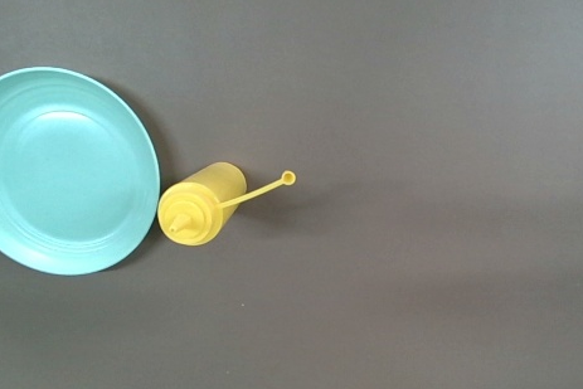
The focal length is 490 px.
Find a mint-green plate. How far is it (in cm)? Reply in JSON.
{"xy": [56, 165], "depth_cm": 47.9}
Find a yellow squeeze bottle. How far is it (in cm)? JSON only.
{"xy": [198, 204], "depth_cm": 34.4}
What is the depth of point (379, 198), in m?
0.49
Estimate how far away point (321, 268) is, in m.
0.51
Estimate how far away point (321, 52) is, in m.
0.46
